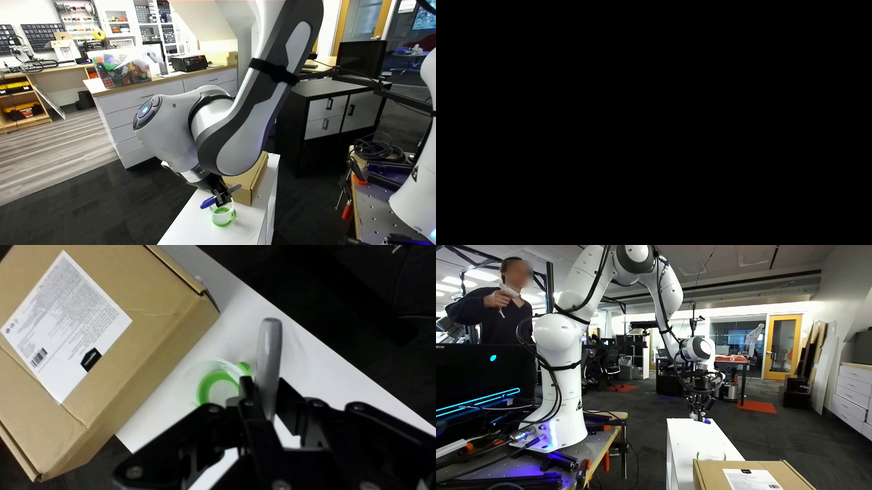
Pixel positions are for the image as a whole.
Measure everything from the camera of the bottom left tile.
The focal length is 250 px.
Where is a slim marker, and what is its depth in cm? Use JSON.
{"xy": [269, 354], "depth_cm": 14.3}
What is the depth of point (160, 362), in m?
0.311
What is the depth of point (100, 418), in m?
0.299
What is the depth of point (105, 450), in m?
1.097
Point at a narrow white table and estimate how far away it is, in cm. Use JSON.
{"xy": [323, 381], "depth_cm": 32.0}
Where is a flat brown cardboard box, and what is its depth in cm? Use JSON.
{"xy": [146, 343], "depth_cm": 28.6}
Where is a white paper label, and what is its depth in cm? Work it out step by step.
Pixel: (68, 323)
Edge pixels: (27, 366), (98, 285)
Apparent size = √((98 − 27)² + (366 − 285)²) = 108 px
Actual size ≈ 13.8 cm
Distance from the camera = focal length × actual size ÷ apparent size = 250 × 13.8 ÷ 108 = 31.9 cm
